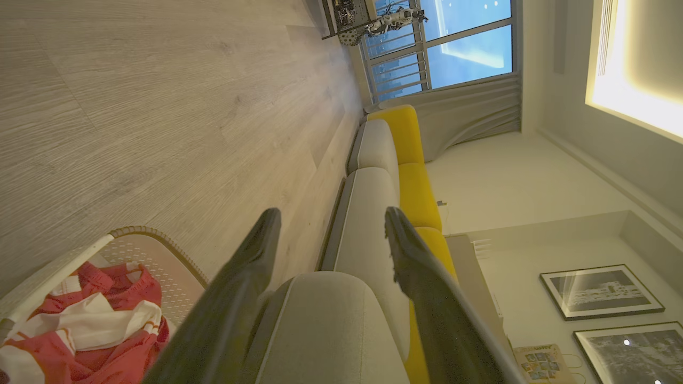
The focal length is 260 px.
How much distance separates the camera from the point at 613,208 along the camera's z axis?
2.07 meters

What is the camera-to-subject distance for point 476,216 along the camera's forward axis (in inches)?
97.21

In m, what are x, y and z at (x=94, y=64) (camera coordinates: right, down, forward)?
(-0.446, -0.218, 0.457)

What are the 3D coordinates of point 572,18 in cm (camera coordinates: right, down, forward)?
(245.5, -173.2, 257.4)

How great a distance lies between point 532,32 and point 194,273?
406.3cm

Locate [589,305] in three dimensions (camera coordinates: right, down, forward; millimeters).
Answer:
(1794, 874, 1752)

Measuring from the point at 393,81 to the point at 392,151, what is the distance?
189.9 cm

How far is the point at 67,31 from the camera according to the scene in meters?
0.42

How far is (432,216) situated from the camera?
7.146 ft

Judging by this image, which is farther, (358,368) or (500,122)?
(500,122)

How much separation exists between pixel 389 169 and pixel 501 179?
165.2cm

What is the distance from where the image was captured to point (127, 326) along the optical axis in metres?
0.33

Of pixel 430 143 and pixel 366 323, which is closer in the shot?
pixel 366 323

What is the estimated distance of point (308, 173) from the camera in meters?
1.35

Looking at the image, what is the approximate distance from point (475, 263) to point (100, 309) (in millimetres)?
2178

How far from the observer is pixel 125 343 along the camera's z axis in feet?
1.04

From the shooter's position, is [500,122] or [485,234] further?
[500,122]

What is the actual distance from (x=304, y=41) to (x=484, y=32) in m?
2.89

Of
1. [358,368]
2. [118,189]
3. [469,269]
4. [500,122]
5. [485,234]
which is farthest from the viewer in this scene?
[500,122]

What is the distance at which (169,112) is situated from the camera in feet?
1.98

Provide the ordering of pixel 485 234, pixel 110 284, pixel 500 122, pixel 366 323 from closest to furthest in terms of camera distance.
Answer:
pixel 110 284
pixel 366 323
pixel 485 234
pixel 500 122

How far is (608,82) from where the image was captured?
228.3cm

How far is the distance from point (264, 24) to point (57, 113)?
0.99m
